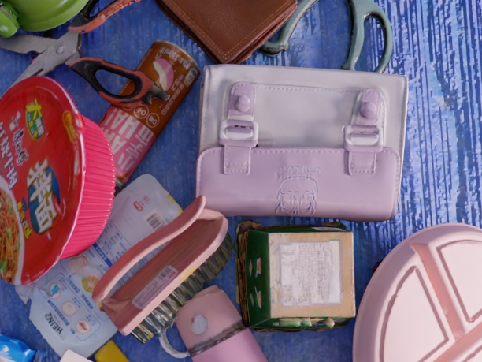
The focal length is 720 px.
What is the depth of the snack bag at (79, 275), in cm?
72.9
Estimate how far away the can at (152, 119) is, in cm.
72.6
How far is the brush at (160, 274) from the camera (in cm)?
68.1
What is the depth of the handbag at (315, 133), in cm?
71.1
